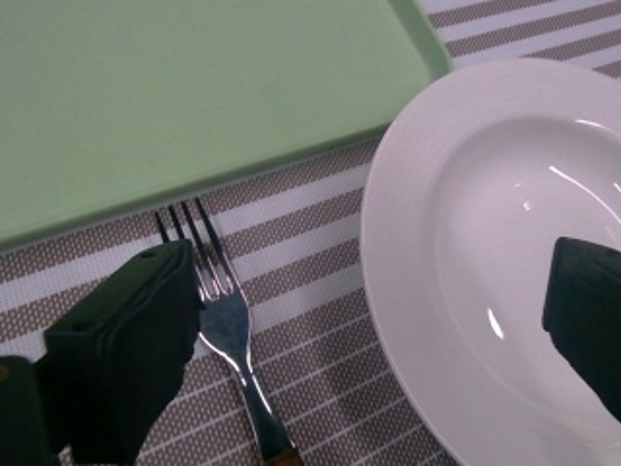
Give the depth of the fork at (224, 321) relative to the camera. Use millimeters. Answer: About 175 mm
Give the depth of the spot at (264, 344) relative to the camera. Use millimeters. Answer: About 177 mm
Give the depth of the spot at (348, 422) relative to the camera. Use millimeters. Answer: About 171 mm
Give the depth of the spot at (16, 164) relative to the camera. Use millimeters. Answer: About 185 mm
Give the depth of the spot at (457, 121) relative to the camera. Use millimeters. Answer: About 194 mm
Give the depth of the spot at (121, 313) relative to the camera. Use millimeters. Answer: About 69 mm
